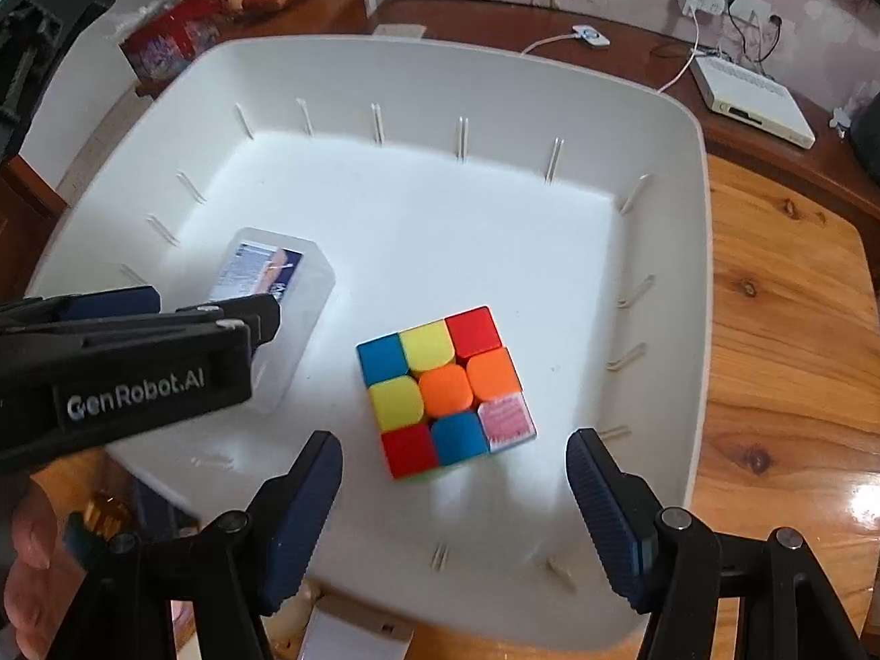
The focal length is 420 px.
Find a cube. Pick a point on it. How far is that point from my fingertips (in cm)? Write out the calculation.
Where the fingertips would meet: pixel (459, 442), depth: about 12.9 cm
Cube: pixel (445, 387), depth: about 14.7 cm
Forward = object depth - fingertip depth = 14.7 - 12.9 = 1.8 cm
Right of the fingertips: about -0.5 cm
Down from the fingertips: about -1.5 cm
Straight-line distance = sqrt(forward^2 + right^2 + down^2) = sqrt(1.8^2 + (-0.5)^2 + (-1.5)^2) = 2.4 cm
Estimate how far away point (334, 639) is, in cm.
13.6
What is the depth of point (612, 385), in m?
0.19
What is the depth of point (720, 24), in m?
0.70
